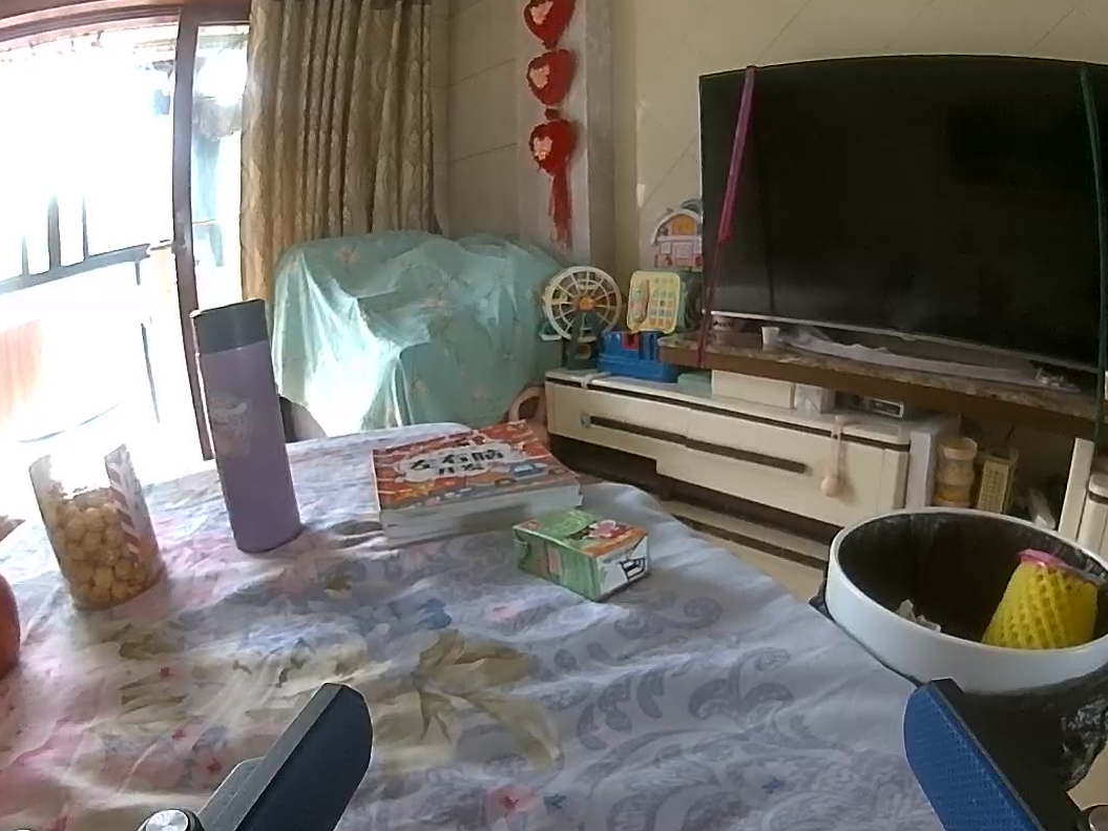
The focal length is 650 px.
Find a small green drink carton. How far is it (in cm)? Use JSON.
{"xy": [583, 554], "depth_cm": 38.1}
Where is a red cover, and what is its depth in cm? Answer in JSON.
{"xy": [473, 474], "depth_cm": 51.2}
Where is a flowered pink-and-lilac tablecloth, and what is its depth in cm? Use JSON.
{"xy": [629, 778], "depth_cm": 24.7}
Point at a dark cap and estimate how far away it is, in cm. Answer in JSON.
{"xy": [230, 328], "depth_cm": 39.9}
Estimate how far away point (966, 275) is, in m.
1.237
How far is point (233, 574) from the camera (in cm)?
40.7
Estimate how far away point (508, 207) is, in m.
2.285
